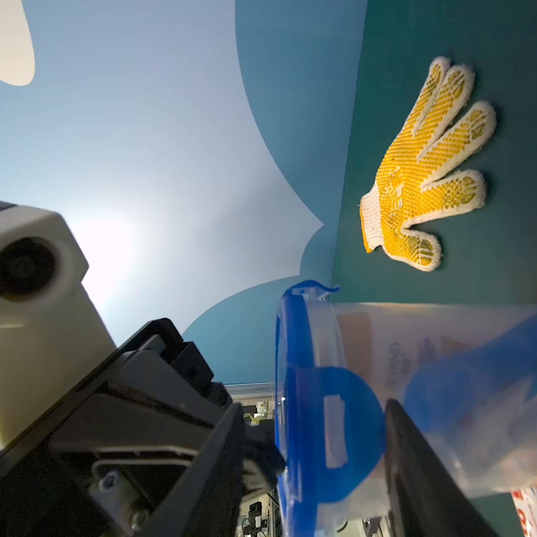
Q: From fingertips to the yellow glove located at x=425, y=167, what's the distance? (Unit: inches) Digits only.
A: 9
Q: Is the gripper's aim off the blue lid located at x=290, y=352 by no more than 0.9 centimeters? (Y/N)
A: N
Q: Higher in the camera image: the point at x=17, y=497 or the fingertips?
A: the fingertips
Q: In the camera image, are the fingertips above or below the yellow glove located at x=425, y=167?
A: below
